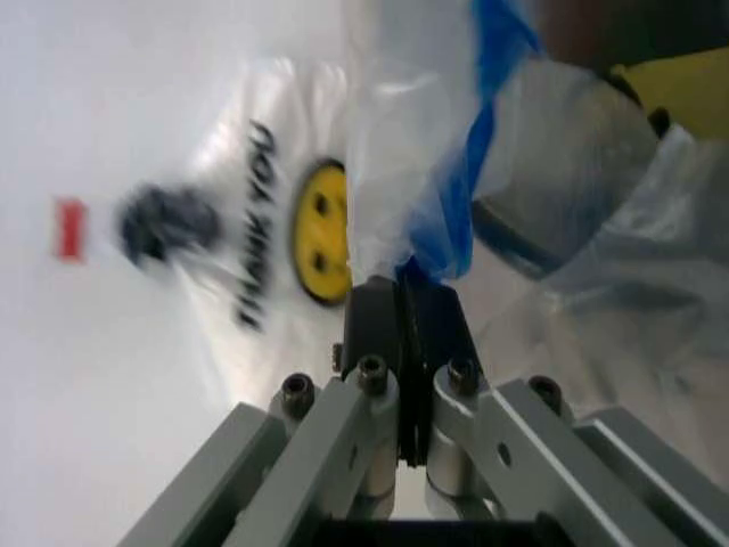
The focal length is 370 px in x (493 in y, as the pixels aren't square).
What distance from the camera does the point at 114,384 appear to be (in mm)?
379

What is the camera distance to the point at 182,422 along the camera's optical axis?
0.385 metres

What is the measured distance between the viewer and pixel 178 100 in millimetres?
433

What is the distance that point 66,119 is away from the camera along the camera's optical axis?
0.408 m

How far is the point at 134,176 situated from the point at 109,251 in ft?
0.225

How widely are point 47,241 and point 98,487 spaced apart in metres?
0.199

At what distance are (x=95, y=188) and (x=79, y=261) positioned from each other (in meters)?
0.062

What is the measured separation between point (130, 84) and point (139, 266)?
171 millimetres

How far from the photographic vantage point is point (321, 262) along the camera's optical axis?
1.344ft

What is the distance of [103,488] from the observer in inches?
14.33

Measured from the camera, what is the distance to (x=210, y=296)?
0.385 metres

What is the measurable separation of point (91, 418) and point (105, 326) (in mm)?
70

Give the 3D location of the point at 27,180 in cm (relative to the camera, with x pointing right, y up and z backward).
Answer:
(-35.7, 7.8, -39.1)

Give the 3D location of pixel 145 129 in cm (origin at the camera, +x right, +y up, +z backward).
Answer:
(-24.9, 12.8, -42.2)

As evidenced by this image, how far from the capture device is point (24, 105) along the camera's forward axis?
0.401m

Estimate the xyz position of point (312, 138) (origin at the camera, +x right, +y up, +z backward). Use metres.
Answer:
(-0.056, 0.120, -0.424)

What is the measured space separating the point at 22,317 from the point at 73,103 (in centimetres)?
18.3

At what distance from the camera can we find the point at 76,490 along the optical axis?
360 millimetres
